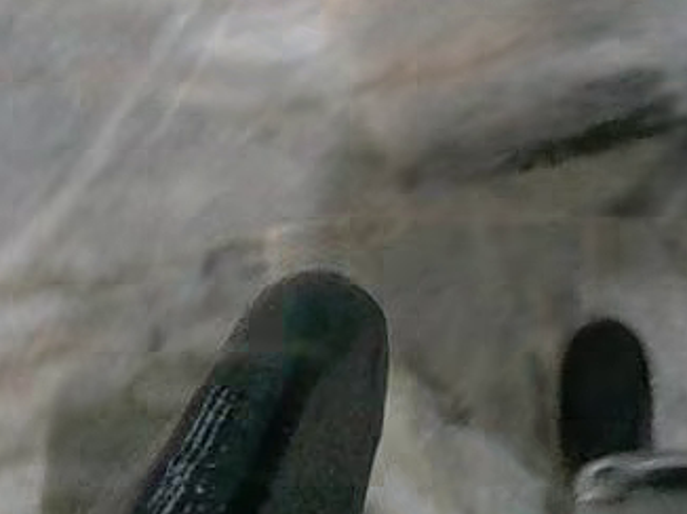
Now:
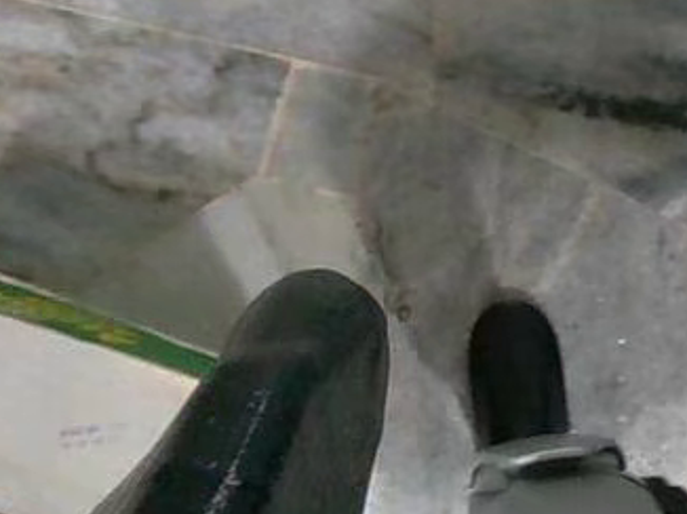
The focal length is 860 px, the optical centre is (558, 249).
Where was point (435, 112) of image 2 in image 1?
[414, 224]
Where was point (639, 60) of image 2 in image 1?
[577, 91]
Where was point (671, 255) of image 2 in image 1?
[685, 258]
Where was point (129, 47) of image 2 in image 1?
[118, 285]
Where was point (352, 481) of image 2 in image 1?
on the gripper
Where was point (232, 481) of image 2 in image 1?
on the gripper
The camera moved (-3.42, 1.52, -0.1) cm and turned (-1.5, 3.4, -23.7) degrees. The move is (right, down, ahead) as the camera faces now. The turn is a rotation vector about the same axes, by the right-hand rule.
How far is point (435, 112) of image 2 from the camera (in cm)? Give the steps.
In image 1: (414, 224)
Lens distortion: small
Corrected for the turn = (414, 224) rotated by (1.5, -3.4, 23.7) degrees = (389, 135)
Shift in x = 389 − 435 = -46 px
Pixels from centre = 389 − 558 = -169 px
Depth = (focal length × move right − pixels from centre × move ahead) ÷ shift = (860 × (-3.42) − (-169) × (-0.1)) ÷ (-46) = (-2941.2 − 16.9) ÷ (-46) = -2958.1 ÷ (-46) = 64.3 cm
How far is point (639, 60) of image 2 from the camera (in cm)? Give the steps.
In image 1: (577, 91)
Lens distortion: small
Corrected for the turn = (577, 91) rotated by (1.5, -3.4, 23.7) degrees = (594, 79)
Shift in x = 594 − 639 = -45 px
Pixels from centre = 594 − 558 = 36 px
Depth = (focal length × move right − pixels from centre × move ahead) ÷ shift = (860 × (-3.42) − 36 × (-0.1)) ÷ (-45) = (-2941.2 − (-3.6)) ÷ (-45) = -2937.6 ÷ (-45) = 65.3 cm
